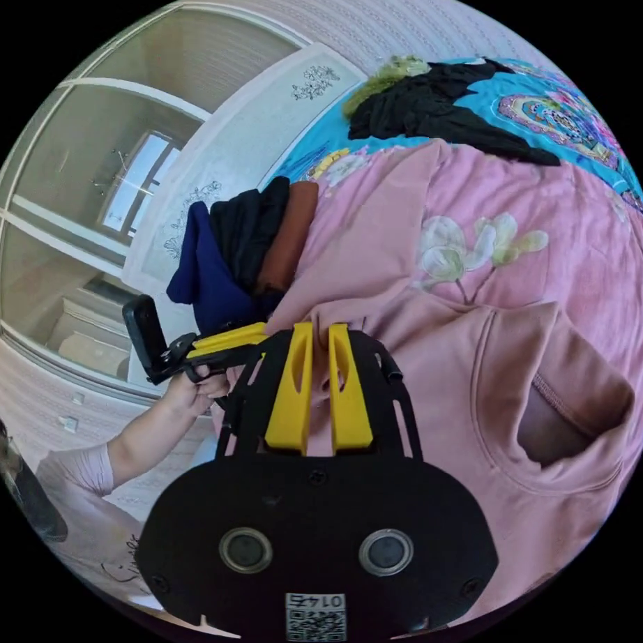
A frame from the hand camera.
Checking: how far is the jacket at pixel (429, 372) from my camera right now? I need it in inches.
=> 5.5 inches
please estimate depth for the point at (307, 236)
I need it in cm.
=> 34.1 centimetres
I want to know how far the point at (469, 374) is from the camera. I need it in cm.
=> 12.2 centimetres
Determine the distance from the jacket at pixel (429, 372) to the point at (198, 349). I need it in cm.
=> 21.9 centimetres
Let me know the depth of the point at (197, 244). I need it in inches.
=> 11.4 inches
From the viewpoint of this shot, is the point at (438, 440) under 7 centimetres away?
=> no
